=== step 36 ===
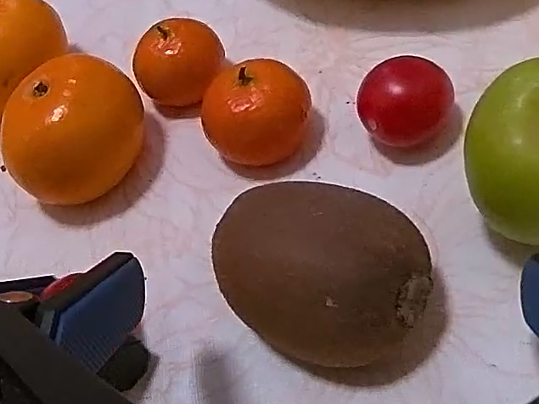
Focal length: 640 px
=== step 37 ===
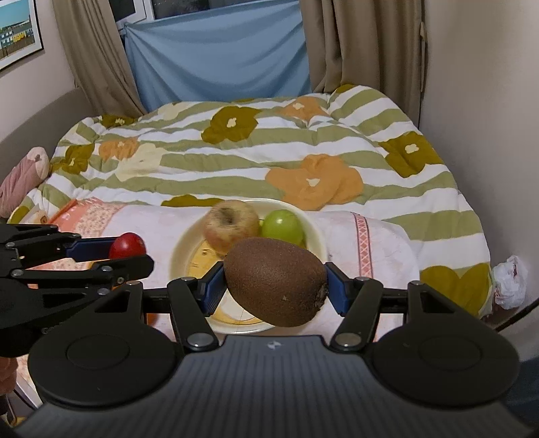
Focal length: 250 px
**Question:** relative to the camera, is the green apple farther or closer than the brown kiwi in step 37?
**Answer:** farther

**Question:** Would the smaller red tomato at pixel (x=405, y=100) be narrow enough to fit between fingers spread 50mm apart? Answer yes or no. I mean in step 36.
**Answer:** yes

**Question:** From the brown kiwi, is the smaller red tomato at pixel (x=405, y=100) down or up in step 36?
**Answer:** up

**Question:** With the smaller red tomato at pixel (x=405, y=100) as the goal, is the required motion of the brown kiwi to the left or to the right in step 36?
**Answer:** right

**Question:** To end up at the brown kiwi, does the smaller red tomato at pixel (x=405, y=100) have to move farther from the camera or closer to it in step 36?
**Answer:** closer

